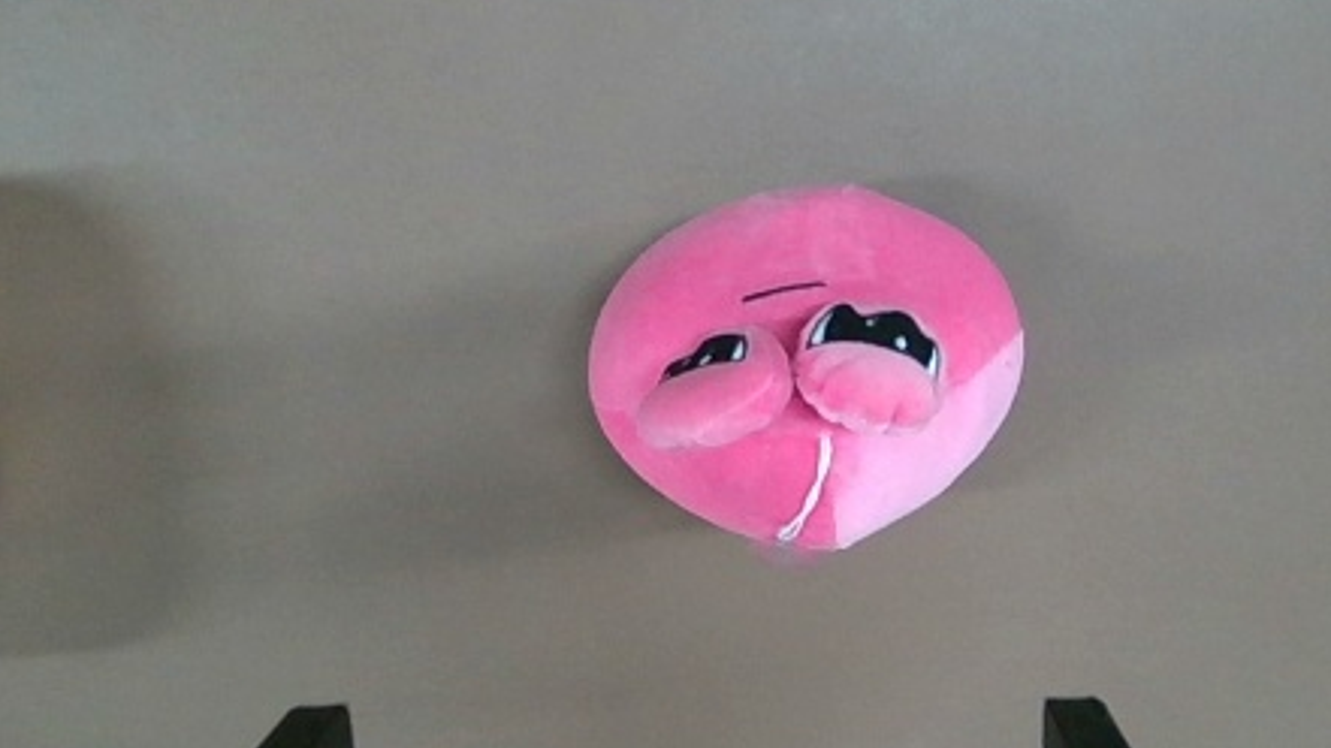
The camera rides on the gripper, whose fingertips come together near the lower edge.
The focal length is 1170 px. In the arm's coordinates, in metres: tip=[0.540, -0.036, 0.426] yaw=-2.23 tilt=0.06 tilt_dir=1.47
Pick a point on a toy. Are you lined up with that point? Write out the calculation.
Toy: at (807, 360)
Where the gripper would land: (778, 358)
Error right in the picture ≈ 0.010 m
Error up in the picture ≈ -0.002 m
Picture right, in the arm's axes = (cos(yaw), sin(yaw)) = (cos(-2.23), sin(-2.23)) = (-0.612, -0.790)
Picture up, in the arm's axes = (-sin(yaw), cos(yaw)) = (0.790, -0.612)
Move = error right × picture right + error up × picture up = 0.010 × (-0.612, -0.790) + (-0.002) × (0.790, -0.612) = (-0.008, -0.007) m
Target = tip + move = (0.540, -0.036) + (-0.008, -0.007) = (0.532, -0.043) m
Length of the move = √((-0.008)² + (-0.007)²) = 0.011 m
Lined up (within 0.02 m)? 0.011 < 0.02, so yes
